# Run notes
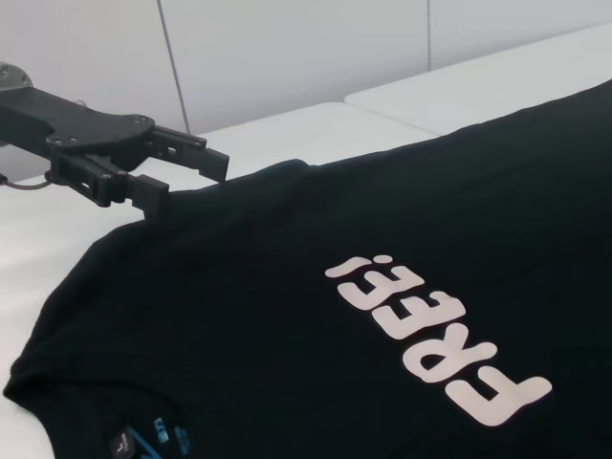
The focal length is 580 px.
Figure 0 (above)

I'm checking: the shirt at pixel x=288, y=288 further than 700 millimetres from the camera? Nope
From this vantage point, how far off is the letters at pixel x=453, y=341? 330 millimetres
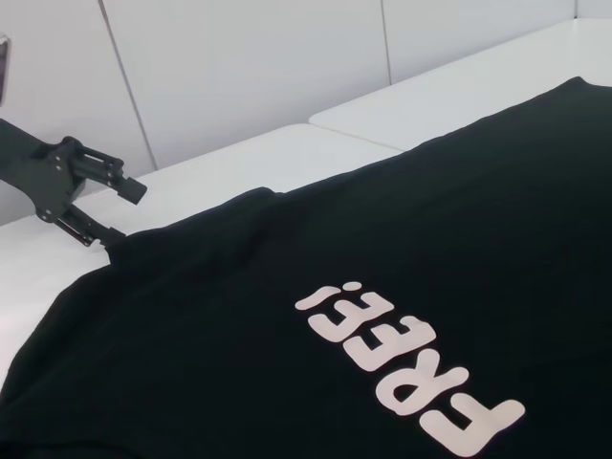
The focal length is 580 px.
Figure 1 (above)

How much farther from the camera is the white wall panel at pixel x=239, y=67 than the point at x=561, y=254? 414 millimetres
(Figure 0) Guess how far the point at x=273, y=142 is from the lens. 698 millimetres
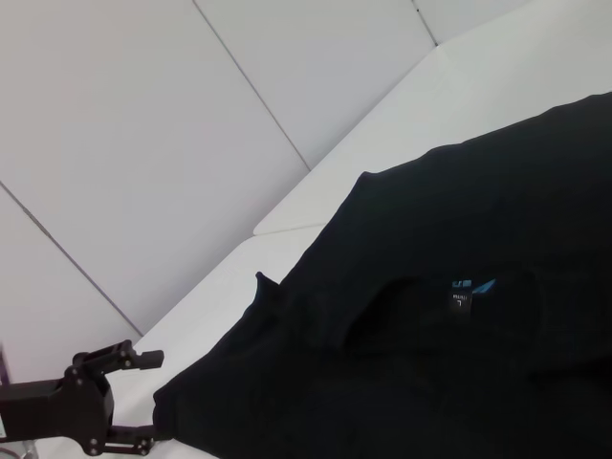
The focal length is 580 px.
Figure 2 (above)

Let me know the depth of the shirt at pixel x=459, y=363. 363 millimetres
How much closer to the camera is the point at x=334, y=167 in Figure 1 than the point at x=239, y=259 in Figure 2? 187 millimetres
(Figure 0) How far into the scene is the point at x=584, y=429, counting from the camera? 265 millimetres
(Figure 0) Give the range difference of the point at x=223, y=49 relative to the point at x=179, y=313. 405 millimetres
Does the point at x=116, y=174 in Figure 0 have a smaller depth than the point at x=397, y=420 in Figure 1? Nope
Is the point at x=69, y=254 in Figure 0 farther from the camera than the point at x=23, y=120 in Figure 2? Nope
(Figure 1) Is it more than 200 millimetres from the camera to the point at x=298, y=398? Yep
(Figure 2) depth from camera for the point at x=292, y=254 713 millimetres
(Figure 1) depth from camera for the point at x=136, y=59 756 millimetres
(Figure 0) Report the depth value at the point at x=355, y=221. 476 millimetres
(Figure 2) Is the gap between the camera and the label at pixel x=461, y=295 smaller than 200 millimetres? Nope
